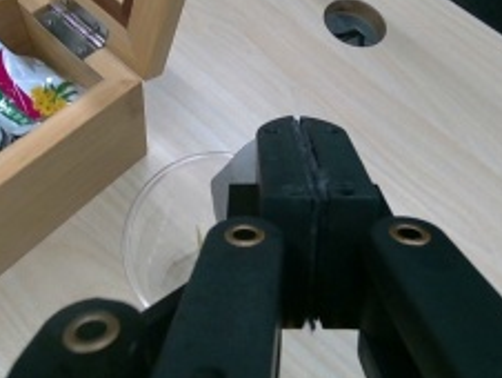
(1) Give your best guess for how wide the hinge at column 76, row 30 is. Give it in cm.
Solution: about 1.9 cm
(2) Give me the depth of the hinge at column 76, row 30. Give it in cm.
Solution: about 23.4 cm
